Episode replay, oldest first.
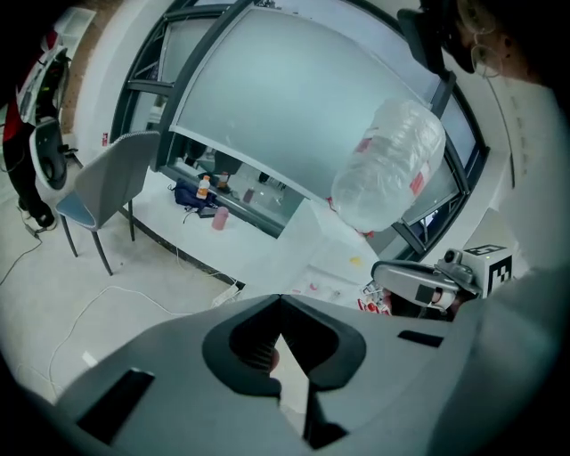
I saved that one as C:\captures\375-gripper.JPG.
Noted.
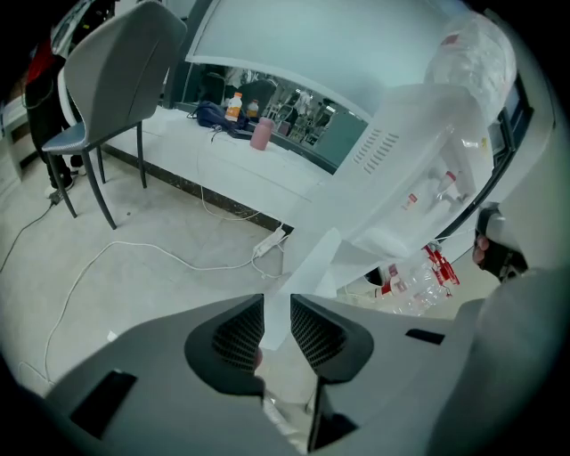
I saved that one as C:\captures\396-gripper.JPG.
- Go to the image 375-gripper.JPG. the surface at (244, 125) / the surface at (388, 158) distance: 877 mm
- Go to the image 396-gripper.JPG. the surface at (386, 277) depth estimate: 717 mm
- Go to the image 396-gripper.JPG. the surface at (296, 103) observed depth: 739 mm
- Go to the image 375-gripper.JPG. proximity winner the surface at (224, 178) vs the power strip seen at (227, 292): the power strip seen at (227, 292)
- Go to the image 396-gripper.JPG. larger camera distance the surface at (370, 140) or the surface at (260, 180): the surface at (260, 180)
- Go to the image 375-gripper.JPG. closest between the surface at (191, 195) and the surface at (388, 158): the surface at (388, 158)
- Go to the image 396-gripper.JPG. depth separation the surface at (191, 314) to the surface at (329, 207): 371 mm
